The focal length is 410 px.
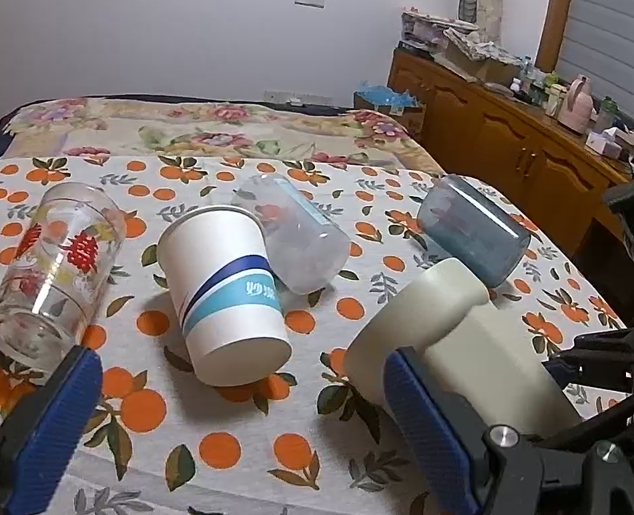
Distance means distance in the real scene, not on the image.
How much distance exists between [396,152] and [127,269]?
118.0cm

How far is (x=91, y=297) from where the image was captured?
0.648 ft

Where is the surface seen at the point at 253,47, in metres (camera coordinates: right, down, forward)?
(-0.309, -1.126, 1.978)

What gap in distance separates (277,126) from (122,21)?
1149 millimetres

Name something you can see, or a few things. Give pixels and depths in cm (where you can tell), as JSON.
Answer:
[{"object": "blue tumbler", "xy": [472, 229], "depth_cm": 34.6}, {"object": "printed glass", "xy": [55, 275]}, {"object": "cluttered wooden cabinet", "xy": [514, 131], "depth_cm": 154.5}, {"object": "white paper cup", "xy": [223, 292], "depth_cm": 19.8}, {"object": "floral cover", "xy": [209, 131], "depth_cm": 116.2}, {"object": "clear plastic cup", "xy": [293, 233]}]

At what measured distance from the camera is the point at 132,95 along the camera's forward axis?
1.27 m

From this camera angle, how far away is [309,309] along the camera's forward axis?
0.28 metres

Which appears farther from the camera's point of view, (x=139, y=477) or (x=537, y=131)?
(x=537, y=131)

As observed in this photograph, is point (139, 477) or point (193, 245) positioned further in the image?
point (193, 245)

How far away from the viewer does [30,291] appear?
164mm

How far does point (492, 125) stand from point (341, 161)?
0.90 metres

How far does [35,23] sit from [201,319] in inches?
84.81

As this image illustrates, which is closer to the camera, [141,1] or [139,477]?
[139,477]

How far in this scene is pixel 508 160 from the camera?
158.9 centimetres

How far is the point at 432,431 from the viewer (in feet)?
0.29

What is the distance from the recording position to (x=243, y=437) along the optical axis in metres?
0.20

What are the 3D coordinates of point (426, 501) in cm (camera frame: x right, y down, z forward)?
(6.4, 13.0, 18.7)

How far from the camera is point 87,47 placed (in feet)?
5.35
